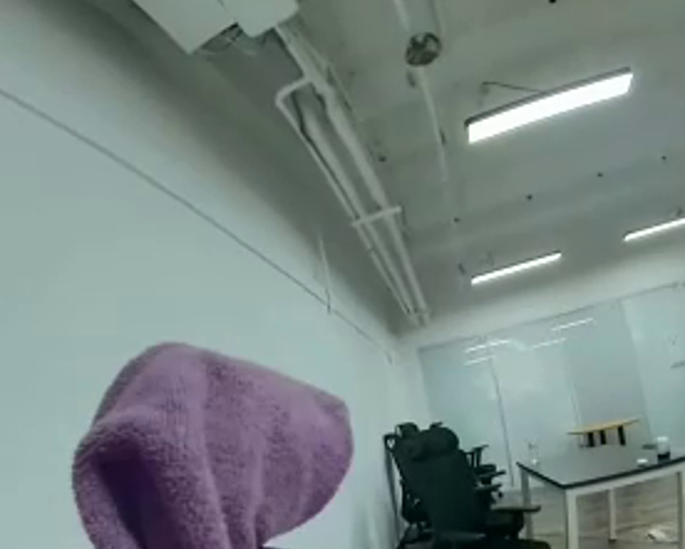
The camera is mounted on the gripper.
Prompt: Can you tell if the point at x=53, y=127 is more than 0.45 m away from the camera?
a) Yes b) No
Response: a)

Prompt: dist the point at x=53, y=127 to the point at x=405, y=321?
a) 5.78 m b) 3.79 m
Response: a)

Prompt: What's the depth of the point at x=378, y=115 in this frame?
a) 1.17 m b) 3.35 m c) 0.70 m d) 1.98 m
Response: b)

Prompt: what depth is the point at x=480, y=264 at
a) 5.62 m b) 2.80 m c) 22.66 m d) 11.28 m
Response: a)

